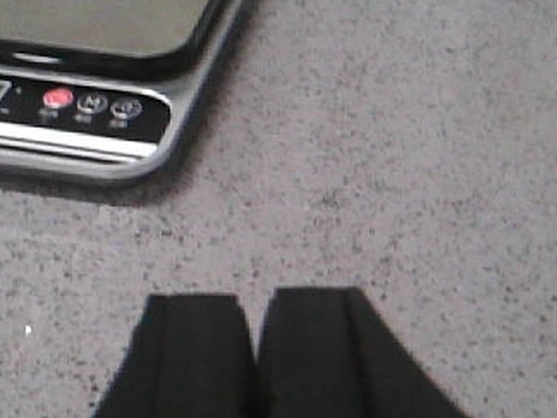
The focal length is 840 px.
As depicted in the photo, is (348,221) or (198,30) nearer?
(348,221)

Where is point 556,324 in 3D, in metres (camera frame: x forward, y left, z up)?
(0.293, -0.092, -0.037)

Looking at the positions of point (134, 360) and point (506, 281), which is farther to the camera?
point (506, 281)

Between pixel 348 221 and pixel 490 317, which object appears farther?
pixel 348 221

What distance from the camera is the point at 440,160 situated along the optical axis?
35.7 centimetres

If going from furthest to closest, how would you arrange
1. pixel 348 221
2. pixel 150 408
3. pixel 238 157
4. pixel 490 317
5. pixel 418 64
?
pixel 418 64, pixel 238 157, pixel 348 221, pixel 490 317, pixel 150 408

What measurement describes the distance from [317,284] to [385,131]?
0.321 feet

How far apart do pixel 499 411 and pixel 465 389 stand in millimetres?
11

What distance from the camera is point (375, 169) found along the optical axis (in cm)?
35.1

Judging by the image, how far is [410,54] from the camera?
420 millimetres

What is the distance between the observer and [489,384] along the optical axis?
273 mm

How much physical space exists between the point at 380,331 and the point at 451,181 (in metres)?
0.253

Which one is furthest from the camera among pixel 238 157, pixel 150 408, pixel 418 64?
pixel 418 64

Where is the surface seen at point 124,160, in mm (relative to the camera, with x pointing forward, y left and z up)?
(315, 58, 18)

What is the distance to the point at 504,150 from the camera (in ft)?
1.192

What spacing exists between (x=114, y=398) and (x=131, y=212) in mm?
240

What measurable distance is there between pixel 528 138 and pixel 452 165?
0.041m

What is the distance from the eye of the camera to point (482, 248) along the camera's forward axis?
0.318 meters

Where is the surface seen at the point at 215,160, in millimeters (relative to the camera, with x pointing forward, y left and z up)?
(350, 26, 20)

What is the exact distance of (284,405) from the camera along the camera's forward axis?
0.294ft

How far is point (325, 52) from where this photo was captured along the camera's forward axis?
0.419 metres

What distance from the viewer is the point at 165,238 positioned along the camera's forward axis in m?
0.314

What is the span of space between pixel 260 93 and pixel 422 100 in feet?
0.244
